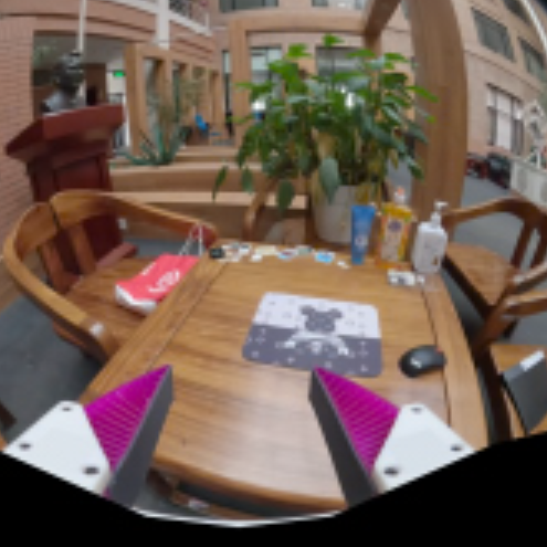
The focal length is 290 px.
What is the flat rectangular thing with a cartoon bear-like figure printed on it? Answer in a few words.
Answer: A mouse pad
Which is more close to camera, the potted plant at [333, 121] or the wooden table at [233, 425]? Use a full sentence.
Answer: For the potted plant at [333, 121] versus the wooden table at [233, 425], closer to the camera is the wooden table.
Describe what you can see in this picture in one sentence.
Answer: A wooden table with a mouse pad, a computer mouse, bottles and small items on it stands among wooden chairs in an atrium-like space, with a large leafy potted plant behind it and two gripper fingers in the foreground.
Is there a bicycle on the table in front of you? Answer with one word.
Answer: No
camera to the surface at [422, 144] distance pls
Use a full sentence.
Answer: Seen from the camera, the surface at [422, 144] lies at a depth of 154.4 centimetres.
Between the wooden table at [233, 425] and the potted plant at [333, 121], how far is it? Use a full sentence.
Answer: The straight-line distance between the potted plant at [333, 121] and the wooden table at [233, 425] is 105.3 centimetres.
